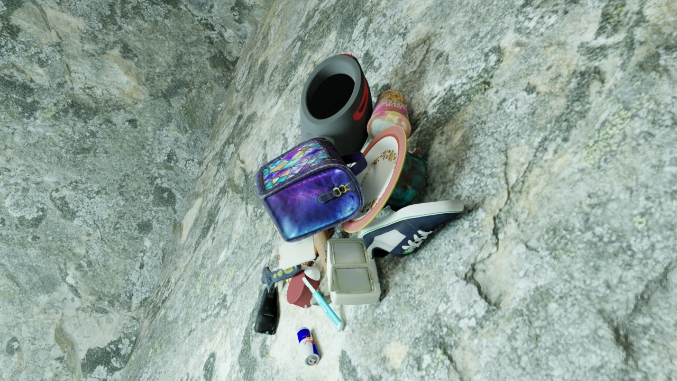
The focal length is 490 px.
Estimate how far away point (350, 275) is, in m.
0.871
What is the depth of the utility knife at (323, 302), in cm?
103.2
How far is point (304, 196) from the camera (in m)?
0.922
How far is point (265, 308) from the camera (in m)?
1.266
